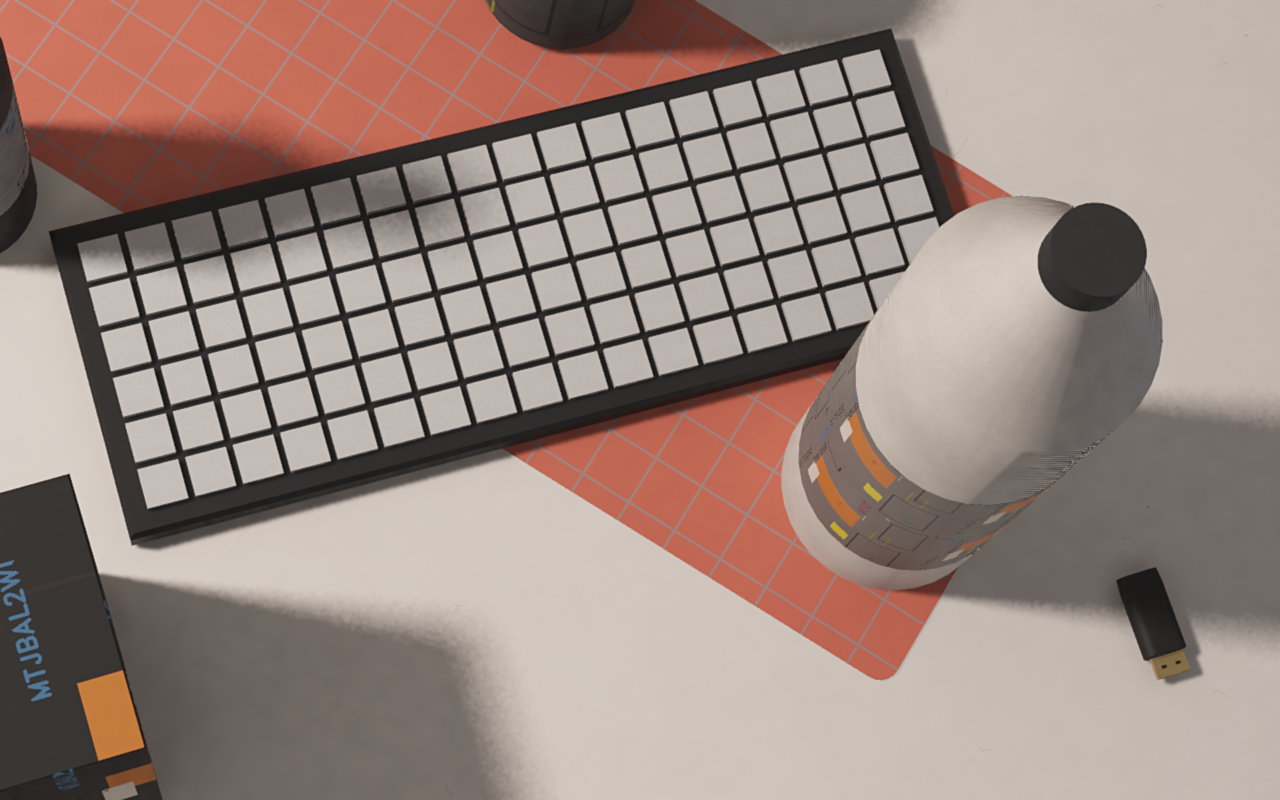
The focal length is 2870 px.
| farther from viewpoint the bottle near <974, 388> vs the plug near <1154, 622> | plug |
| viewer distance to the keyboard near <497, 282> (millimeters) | 1152 |
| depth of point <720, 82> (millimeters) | 1190 |
